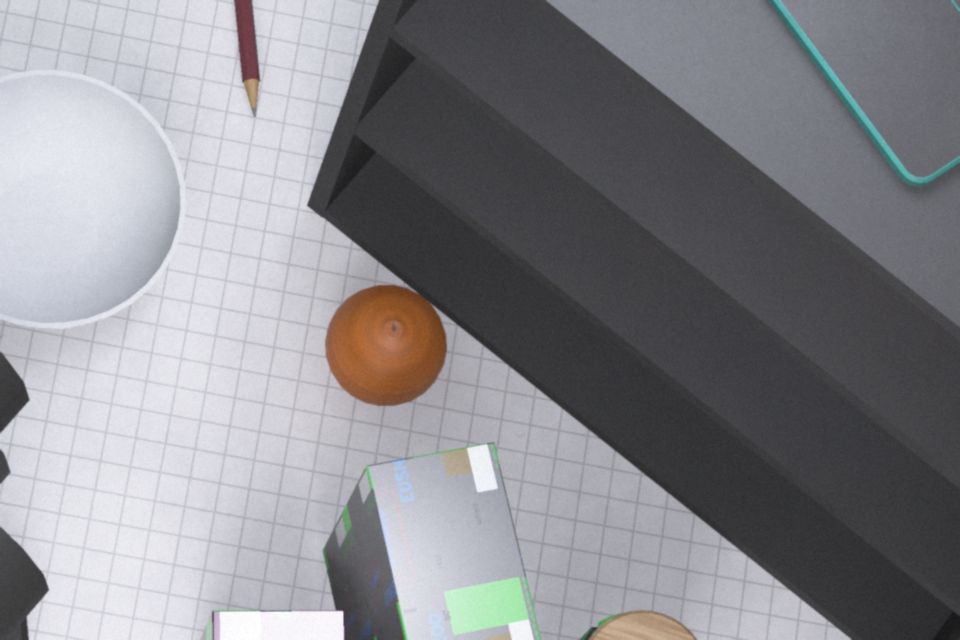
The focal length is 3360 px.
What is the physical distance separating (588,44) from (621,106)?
0.139 metres

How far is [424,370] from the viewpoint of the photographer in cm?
186.9

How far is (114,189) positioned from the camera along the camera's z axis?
75.49 inches

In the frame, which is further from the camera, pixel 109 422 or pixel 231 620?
pixel 109 422

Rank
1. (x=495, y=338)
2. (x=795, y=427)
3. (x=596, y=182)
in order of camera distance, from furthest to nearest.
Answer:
(x=495, y=338) > (x=795, y=427) > (x=596, y=182)

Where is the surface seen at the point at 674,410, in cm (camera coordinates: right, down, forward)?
(11.2, 5.2, 192.9)

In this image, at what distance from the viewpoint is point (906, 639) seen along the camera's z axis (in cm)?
191.1

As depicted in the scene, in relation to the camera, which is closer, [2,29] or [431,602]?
[431,602]

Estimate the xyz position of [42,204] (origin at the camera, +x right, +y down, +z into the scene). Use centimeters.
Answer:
(-24.9, -6.6, 191.1)

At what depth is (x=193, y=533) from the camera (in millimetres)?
1874

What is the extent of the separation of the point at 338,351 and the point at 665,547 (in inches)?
8.69

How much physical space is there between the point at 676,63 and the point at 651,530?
45.3cm

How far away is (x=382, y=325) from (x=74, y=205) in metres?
0.197

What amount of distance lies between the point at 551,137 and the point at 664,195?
0.206 ft

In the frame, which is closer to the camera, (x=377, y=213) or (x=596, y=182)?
(x=596, y=182)

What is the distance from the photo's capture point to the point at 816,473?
1.783 meters

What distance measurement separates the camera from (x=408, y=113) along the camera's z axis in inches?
71.06

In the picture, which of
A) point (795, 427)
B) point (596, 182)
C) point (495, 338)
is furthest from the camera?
point (495, 338)

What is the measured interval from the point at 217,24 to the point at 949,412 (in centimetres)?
54.0

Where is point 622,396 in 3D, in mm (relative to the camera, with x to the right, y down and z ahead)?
(82, 44, 1926)

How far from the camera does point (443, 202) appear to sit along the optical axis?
180.2 cm

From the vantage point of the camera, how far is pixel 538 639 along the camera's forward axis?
1.692 metres

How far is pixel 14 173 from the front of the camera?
1913 mm
